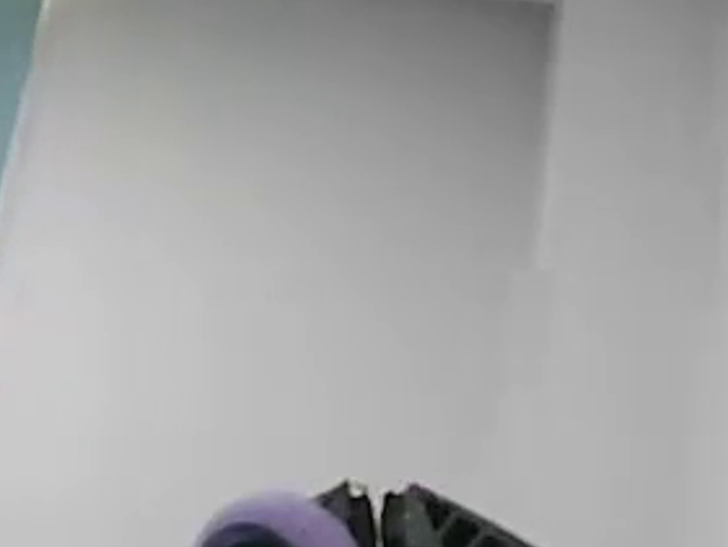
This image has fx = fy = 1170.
Tell me how far into the scene point (514, 395) sits, measured from the camera.
[A] 1.8 metres
[B] 1.0 metres
A
Is point (382, 312) less than 3 metres away from where the picture was taken?
[A] No
[B] Yes
B
Ranking point (86, 167) and point (602, 89) by distance from the camera, which comes out farther?
[A] point (602, 89)
[B] point (86, 167)
B
Point (612, 211) is how far from the camera?
[A] 0.4 metres
[B] 0.9 metres
[C] 1.8 metres
C
